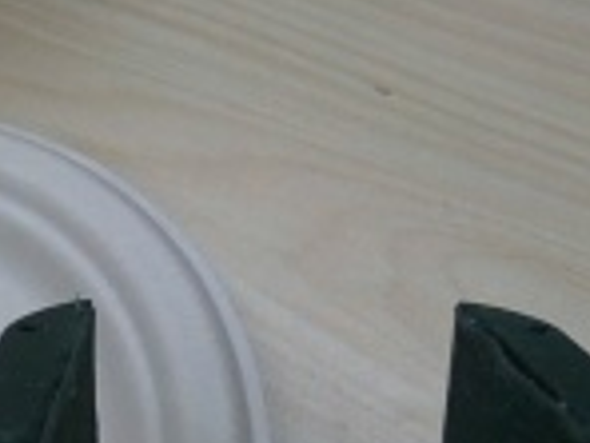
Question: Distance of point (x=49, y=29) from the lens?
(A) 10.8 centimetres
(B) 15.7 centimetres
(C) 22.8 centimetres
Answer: C

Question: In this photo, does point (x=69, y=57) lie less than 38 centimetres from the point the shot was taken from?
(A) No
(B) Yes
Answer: B

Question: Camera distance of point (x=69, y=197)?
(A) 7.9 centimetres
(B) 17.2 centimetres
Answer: B

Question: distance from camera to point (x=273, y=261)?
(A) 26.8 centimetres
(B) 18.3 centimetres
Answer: B

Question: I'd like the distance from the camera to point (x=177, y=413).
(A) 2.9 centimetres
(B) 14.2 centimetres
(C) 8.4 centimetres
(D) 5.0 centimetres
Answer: B

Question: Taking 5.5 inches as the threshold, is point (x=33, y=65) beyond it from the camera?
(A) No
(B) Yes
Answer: B

